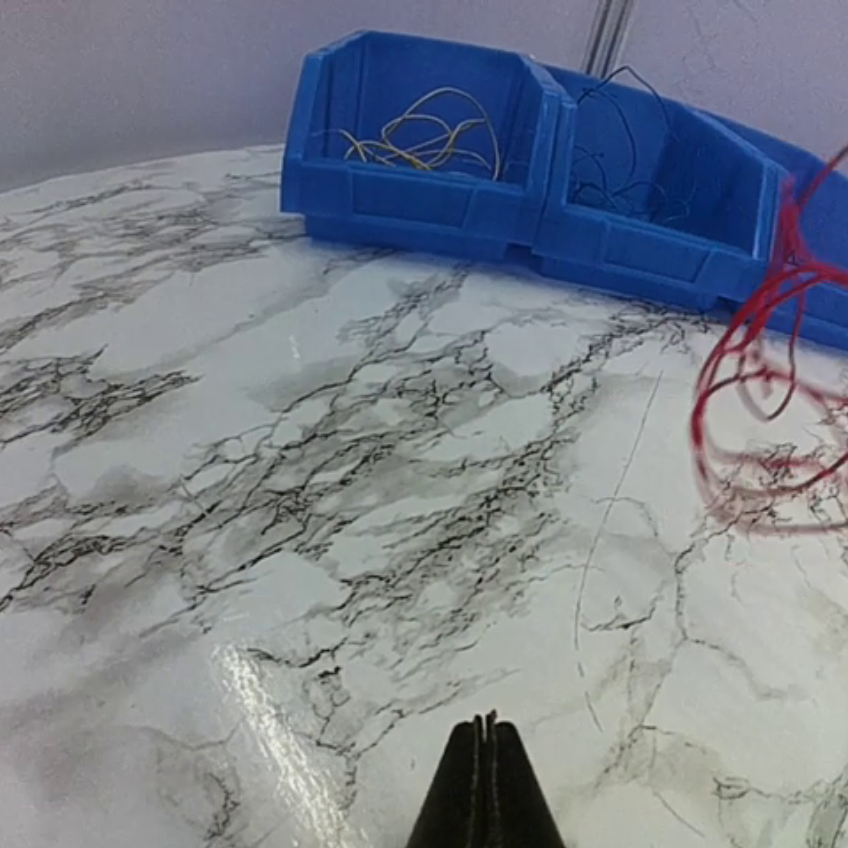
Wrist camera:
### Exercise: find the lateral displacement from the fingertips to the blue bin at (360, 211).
0.072 meters to the left.

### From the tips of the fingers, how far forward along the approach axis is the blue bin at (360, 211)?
0.288 meters.

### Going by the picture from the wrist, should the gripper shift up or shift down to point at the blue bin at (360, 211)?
Up.

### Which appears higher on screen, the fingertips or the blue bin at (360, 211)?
The blue bin at (360, 211).

